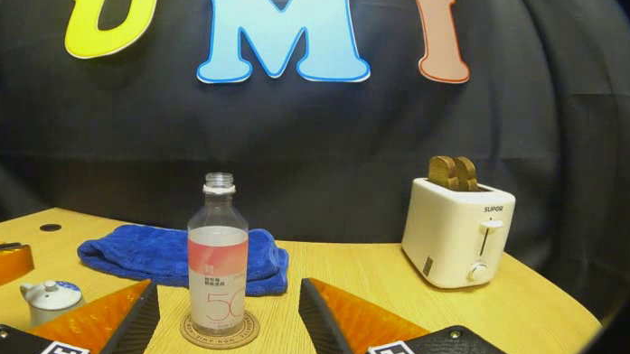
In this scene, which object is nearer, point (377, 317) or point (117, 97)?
point (377, 317)

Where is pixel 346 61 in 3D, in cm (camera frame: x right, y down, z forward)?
(7.9, -26.7, 56.0)

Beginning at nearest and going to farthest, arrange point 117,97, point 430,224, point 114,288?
point 114,288 < point 430,224 < point 117,97

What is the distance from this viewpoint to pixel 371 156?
59.9cm

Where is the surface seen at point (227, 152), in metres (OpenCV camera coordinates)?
(-0.183, -0.059, 0.583)

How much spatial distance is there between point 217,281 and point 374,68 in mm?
537

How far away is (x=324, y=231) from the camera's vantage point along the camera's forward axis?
62.7 cm

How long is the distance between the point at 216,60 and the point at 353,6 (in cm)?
34.1

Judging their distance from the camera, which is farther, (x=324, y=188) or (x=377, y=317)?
(x=324, y=188)

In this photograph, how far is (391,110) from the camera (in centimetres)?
58.4

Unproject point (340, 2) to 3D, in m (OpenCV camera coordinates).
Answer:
(0.088, -0.431, 0.536)

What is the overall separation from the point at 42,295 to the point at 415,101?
0.707 m

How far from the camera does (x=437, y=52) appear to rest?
1.859ft

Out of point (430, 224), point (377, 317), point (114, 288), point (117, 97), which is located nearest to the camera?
point (377, 317)

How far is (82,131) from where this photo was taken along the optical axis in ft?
1.795

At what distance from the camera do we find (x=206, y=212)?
0.812 ft

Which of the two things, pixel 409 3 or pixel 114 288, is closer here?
pixel 114 288

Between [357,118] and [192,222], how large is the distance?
433mm

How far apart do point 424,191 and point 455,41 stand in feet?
1.366

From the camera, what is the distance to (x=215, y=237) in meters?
0.240

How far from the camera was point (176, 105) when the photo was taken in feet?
1.826

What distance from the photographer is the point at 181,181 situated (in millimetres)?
591

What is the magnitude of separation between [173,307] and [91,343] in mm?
294
